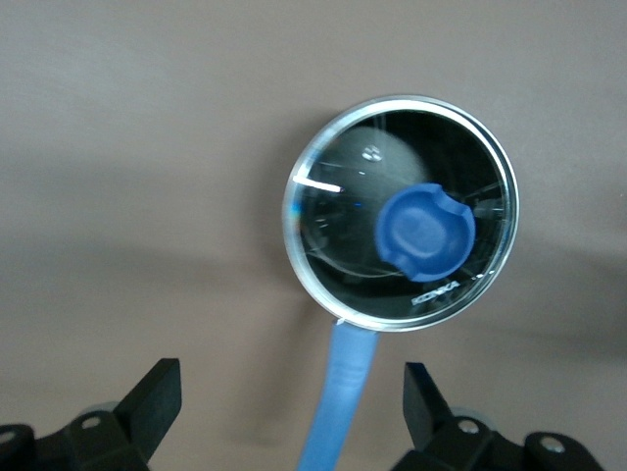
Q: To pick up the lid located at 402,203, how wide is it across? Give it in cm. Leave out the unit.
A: 18.2
